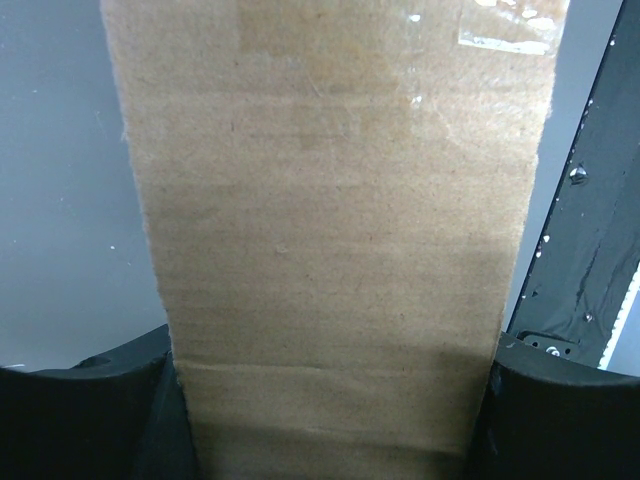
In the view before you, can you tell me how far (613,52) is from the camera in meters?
0.35

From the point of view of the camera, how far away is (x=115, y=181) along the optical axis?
0.30 m

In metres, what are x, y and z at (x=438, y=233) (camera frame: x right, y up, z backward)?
(0.015, 0.001, -0.052)

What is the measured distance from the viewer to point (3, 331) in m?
0.30

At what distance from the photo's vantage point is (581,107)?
0.36 metres

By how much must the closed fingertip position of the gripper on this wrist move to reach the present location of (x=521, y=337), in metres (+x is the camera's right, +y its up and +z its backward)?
(0.197, -0.078, -0.242)

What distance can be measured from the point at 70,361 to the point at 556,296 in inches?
17.61

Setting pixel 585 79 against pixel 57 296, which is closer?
pixel 57 296

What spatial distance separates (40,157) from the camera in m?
0.28

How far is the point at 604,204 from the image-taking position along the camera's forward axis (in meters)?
0.38

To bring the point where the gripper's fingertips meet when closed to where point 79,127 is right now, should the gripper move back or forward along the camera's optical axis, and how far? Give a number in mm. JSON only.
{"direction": "forward", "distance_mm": 136}

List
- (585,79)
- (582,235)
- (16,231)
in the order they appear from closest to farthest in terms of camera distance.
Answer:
(16,231), (585,79), (582,235)

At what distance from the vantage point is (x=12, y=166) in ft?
0.93

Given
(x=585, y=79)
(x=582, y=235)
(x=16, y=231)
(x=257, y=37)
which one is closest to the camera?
(x=257, y=37)

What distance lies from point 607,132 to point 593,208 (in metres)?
0.07

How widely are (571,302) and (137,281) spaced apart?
0.41 meters

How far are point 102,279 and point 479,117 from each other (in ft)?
1.08

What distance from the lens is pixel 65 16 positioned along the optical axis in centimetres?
27.0

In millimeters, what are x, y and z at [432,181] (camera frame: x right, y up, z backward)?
(14, 8, -50)

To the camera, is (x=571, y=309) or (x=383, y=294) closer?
(x=383, y=294)

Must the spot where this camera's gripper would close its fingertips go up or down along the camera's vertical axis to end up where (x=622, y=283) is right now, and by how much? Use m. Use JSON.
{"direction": "down", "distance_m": 0.025}

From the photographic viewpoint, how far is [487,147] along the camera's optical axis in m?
0.05

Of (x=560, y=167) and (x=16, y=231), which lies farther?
(x=560, y=167)

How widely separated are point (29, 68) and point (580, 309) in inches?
20.39

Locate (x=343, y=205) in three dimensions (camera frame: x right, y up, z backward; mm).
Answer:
(2, 5, -50)

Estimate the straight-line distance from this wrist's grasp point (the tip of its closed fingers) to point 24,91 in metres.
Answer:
0.28

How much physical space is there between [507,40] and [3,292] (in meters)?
0.37
